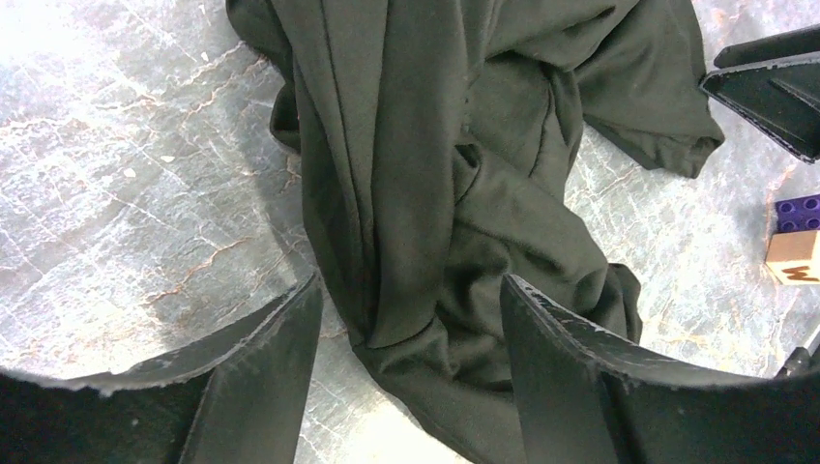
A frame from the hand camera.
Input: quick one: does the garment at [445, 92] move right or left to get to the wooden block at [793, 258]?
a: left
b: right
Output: b: right
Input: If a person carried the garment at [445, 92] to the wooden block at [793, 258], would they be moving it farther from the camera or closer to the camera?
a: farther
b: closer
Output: a: farther
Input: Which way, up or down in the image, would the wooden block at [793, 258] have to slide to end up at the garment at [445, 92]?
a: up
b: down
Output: a: up
